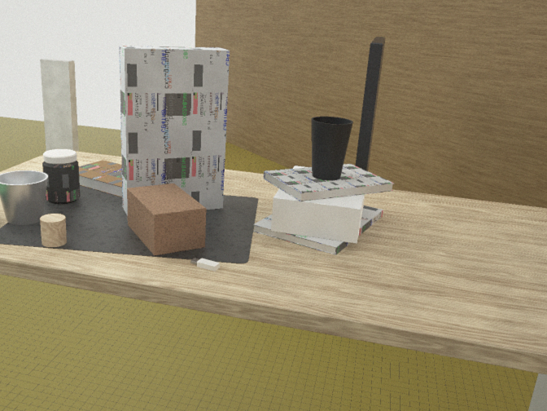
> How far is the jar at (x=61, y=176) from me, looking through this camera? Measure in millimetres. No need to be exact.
1035 millimeters
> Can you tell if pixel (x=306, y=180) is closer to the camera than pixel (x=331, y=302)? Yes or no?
no
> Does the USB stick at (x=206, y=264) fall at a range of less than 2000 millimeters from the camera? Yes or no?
yes
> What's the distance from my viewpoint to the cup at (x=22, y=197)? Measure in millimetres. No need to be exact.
925 millimeters
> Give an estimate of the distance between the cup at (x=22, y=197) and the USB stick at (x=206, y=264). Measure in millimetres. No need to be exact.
351 millimeters
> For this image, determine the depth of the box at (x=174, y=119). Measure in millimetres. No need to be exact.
998 millimeters
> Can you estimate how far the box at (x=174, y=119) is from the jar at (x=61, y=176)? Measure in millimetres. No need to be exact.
247 millimeters
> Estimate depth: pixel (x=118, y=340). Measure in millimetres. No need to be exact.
2223 millimeters
